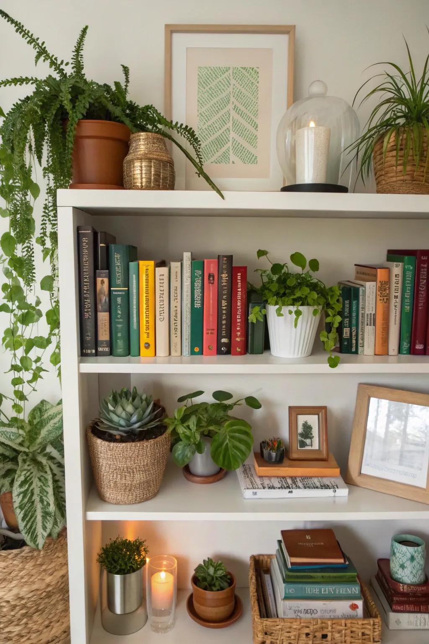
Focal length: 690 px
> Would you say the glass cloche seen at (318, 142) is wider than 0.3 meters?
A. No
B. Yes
A
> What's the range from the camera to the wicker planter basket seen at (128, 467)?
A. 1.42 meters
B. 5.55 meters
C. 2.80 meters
A
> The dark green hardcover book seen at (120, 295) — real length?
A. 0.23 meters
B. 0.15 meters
A
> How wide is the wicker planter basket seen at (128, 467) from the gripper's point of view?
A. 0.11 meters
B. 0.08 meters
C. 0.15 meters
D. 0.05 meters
C
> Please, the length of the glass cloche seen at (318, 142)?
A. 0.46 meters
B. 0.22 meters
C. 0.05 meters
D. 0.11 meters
B
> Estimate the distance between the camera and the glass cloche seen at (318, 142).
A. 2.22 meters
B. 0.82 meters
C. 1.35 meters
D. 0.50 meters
C
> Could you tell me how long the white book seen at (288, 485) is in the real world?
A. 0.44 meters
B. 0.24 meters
B
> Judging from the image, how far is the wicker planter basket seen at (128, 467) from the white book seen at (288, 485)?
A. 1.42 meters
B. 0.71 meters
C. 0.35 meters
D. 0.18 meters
C
